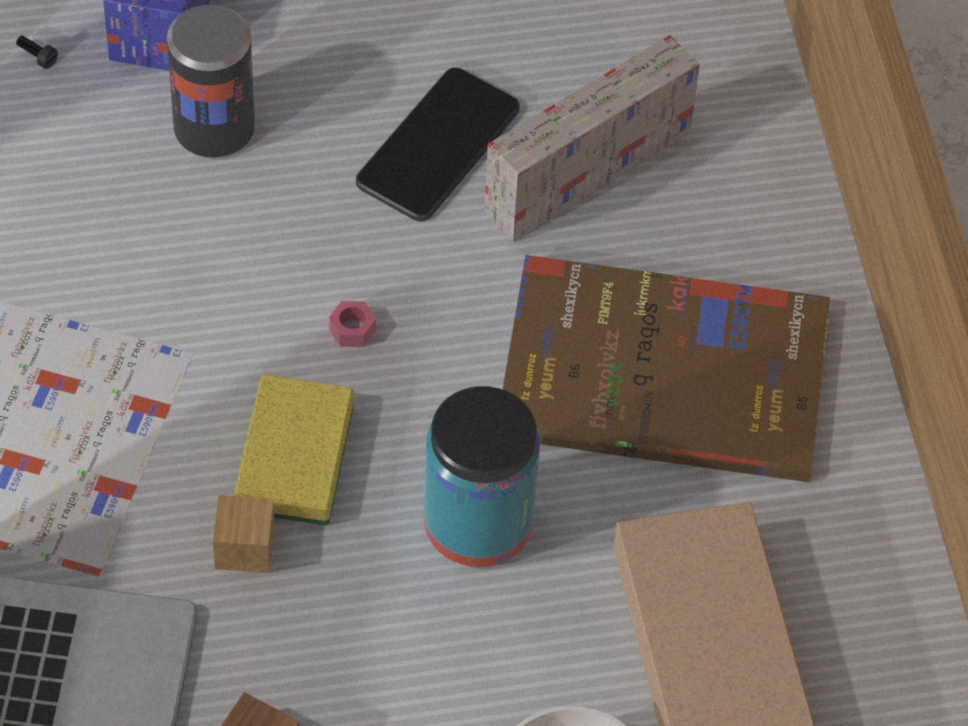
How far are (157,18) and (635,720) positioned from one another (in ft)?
2.318

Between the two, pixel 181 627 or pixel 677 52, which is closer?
pixel 181 627

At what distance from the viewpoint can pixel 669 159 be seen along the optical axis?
8.791 feet

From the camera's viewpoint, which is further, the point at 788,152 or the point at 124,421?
the point at 788,152

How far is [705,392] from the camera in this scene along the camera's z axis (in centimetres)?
254.0

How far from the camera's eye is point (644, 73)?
2.612m

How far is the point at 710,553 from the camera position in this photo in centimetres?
243.0

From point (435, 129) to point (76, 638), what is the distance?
54.4cm

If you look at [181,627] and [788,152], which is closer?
[181,627]

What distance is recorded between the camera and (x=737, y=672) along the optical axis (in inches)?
93.53

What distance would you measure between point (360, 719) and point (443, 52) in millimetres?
624

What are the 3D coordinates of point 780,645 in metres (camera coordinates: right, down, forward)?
(0.215, 0.206, 2.389)

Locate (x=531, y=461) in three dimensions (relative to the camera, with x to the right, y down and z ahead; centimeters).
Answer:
(3.4, 7.1, 237.8)

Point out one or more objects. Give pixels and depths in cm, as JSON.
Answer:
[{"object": "sponge", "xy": [296, 447], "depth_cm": 248.5}, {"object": "nut", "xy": [352, 313], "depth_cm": 257.5}]

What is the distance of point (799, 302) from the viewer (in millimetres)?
2590

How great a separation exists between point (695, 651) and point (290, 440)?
351 millimetres

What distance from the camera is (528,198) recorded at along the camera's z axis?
8.506 feet

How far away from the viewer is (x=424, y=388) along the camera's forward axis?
100.34 inches
